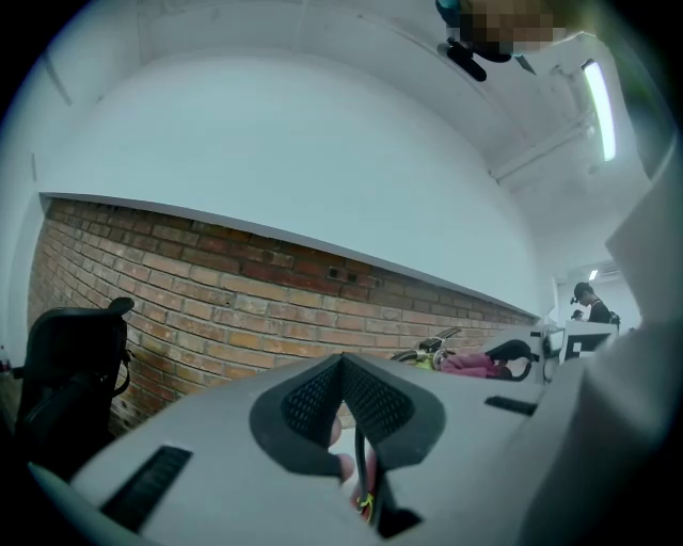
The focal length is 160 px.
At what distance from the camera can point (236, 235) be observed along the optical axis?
0.51m

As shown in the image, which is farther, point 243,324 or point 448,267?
point 448,267

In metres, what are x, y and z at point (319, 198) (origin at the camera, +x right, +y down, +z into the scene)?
(-0.066, -0.232, 0.467)

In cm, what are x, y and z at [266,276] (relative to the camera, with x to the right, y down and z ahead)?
(-25.7, 0.9, 52.7)

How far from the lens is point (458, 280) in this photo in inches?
24.97

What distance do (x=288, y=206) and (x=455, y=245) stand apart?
71.7 centimetres

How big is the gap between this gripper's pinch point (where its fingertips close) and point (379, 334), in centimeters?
57.3

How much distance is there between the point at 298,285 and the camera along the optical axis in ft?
1.83

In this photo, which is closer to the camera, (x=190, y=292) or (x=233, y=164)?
(x=233, y=164)

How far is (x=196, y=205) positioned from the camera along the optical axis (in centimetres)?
35.0

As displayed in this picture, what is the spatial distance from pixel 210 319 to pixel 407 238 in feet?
2.42

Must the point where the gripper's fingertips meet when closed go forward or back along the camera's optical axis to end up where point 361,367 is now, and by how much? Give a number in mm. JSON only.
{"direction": "back", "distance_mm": 23}

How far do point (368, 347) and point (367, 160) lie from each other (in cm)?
73.8

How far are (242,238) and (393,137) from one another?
2.734ft

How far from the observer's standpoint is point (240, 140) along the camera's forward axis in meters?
0.41

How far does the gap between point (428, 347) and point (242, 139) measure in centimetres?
78.3

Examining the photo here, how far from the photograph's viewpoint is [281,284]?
1.769 feet

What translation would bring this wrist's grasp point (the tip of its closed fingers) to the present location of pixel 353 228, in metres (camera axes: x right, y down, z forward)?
(0.031, -0.196, 0.382)

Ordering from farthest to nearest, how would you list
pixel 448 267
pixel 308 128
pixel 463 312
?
pixel 463 312 > pixel 448 267 > pixel 308 128

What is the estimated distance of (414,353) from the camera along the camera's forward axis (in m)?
0.23

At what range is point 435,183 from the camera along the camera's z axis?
0.68 m

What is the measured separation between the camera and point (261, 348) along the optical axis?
1.581 ft

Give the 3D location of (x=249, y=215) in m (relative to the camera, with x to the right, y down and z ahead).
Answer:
(-0.254, -0.162, 0.398)

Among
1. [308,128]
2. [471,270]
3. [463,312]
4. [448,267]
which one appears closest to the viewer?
[308,128]

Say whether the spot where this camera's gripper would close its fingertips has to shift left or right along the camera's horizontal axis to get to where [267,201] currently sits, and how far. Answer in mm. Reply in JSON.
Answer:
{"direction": "left", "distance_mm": 219}

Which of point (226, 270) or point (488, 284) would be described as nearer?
point (226, 270)

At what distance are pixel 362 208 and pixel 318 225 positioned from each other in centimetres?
16.4
